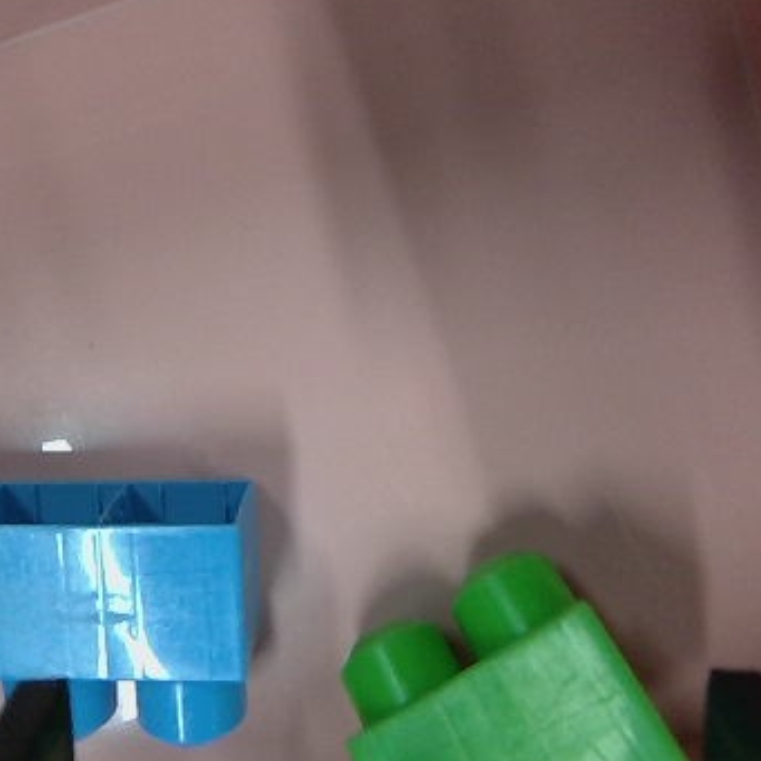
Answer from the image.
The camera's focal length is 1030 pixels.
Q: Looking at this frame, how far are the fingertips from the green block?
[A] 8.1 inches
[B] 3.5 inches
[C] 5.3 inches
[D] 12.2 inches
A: B
